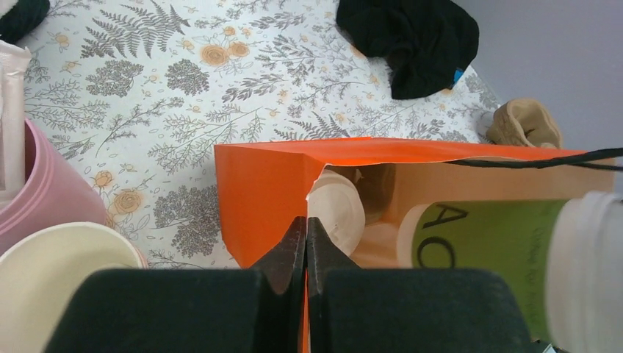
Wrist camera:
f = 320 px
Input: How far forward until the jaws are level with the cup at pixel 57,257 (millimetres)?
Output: 26
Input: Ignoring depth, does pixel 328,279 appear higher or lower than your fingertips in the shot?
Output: lower
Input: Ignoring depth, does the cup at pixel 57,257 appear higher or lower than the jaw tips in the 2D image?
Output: lower
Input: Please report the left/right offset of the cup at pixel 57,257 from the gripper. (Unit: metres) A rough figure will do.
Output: 0.19 to the left
